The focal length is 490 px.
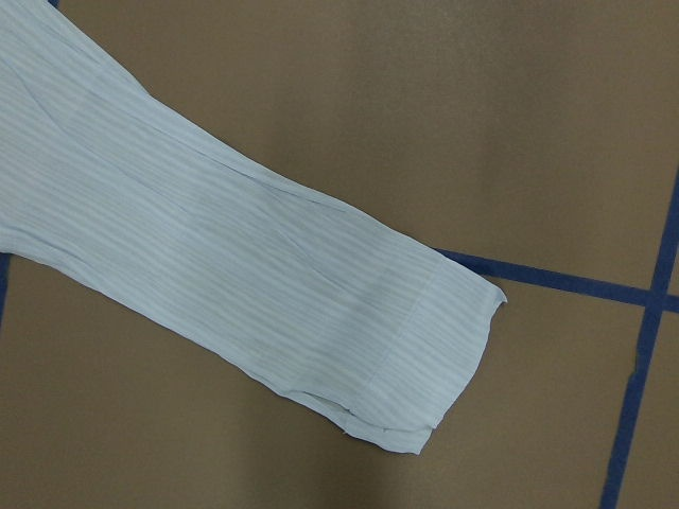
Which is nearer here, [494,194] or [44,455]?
[494,194]

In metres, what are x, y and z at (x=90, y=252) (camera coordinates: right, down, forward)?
(-0.162, 0.000, 0.318)

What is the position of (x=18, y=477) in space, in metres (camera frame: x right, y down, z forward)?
(-0.214, 0.150, 0.324)

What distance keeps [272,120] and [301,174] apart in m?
0.04

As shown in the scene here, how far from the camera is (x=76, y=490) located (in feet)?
1.05

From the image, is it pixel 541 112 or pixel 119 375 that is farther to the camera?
pixel 119 375

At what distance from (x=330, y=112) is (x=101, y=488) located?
283mm

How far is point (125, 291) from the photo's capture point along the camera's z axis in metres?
0.31

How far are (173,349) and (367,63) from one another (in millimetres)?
217

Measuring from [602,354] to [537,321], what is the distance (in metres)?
0.04

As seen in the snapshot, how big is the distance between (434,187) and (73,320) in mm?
246

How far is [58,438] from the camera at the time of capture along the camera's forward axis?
12.65 inches

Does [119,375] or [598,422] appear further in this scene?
[119,375]

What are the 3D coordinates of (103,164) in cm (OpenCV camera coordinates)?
(-15.2, -5.7, 31.5)

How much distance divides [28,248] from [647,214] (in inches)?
15.21

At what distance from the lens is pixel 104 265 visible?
314 millimetres

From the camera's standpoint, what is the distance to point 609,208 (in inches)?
11.31

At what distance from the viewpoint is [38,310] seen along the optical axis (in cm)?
32.1

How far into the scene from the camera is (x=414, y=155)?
297 millimetres

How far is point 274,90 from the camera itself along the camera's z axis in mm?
303

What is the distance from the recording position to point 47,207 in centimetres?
32.0
